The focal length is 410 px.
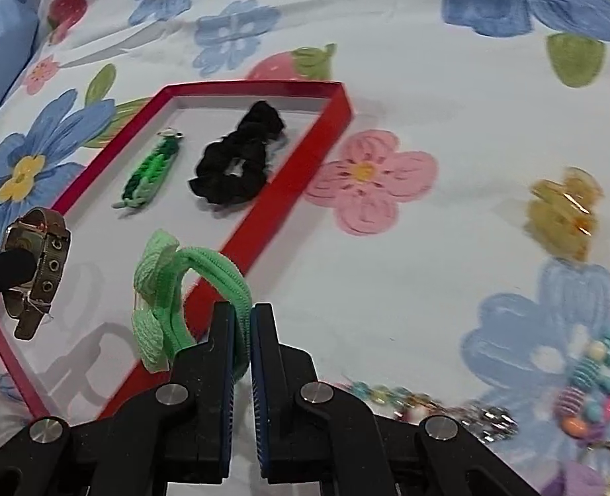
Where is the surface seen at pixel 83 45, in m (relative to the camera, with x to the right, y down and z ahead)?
(-0.331, -0.308, 0.497)

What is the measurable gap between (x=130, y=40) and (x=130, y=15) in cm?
5.8

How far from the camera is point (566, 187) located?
0.563 ft

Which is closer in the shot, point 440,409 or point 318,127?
point 440,409

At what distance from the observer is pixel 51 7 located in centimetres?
52.2

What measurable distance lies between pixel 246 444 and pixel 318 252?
11.0 centimetres

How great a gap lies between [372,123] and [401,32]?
4.11 inches

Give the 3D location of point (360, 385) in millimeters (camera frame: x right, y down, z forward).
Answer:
(27, 63, 181)

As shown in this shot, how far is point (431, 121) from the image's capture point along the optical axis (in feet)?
0.825

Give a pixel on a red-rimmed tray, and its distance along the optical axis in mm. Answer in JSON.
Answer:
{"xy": [295, 185], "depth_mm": 248}

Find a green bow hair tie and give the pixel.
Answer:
(182,291)

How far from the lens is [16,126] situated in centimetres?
47.5

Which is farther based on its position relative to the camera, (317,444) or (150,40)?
(150,40)

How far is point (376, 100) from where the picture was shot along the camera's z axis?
27.9 centimetres

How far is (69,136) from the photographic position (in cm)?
40.4

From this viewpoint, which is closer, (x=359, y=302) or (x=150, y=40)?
(x=359, y=302)

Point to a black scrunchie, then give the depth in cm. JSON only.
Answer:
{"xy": [239, 155], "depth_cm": 28.5}

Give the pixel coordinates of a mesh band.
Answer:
(40,271)

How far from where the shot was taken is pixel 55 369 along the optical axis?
0.783 feet

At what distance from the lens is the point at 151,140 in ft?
1.157

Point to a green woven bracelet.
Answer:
[153, 178]

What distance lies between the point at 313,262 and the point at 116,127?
0.291 meters
